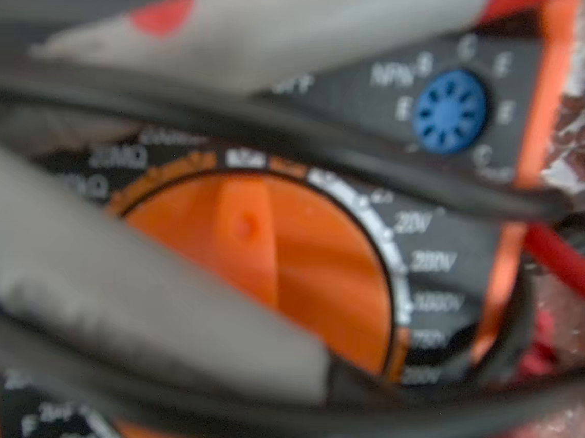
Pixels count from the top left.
- more distant of point (576, 217) / point (329, 409): point (576, 217)
- depth at point (550, 164) (meters): 0.104
- depth to point (576, 77) (meters): 0.102
- distance from camera to point (575, 304) (meters): 0.110
- viewer distance to point (570, 326) (meters): 0.111
- point (581, 427) depth (meters): 0.115
